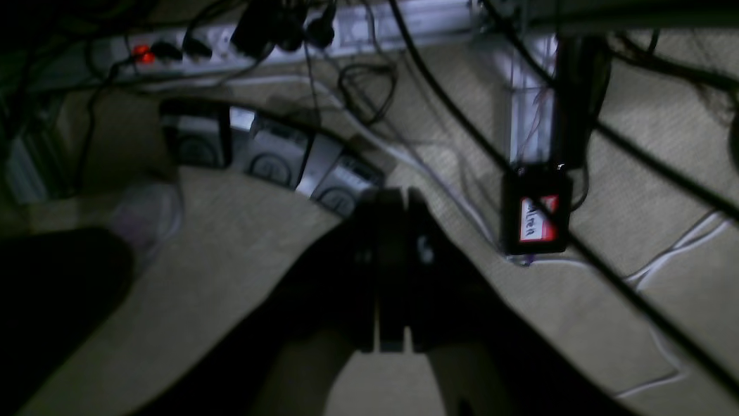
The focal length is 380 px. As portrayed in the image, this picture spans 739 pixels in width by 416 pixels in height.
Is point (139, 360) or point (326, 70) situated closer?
point (326, 70)

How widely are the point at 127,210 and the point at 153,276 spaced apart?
0.200m

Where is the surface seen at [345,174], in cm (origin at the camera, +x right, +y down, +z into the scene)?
(-3.7, -5.4, 61.7)

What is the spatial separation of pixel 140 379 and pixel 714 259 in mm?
1254

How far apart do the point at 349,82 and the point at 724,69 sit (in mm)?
572

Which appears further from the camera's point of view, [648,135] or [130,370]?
[130,370]

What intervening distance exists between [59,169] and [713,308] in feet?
3.994

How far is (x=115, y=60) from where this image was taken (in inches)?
20.95

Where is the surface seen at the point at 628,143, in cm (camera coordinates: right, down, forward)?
(42.7, -10.7, 61.2)

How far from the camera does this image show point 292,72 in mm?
597

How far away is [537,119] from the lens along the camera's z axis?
539 mm

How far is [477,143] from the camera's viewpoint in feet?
1.995

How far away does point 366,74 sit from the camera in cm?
58.6

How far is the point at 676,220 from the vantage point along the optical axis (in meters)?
0.652

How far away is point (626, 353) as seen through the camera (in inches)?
30.67

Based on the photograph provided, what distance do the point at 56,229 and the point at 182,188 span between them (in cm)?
28.6

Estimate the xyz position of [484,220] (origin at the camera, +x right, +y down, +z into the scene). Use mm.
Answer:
(202, 22, 662)

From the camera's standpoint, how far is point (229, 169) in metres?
0.664

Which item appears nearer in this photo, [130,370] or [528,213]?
[528,213]

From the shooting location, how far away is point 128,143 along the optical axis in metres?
0.657

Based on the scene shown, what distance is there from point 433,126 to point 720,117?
1.496ft
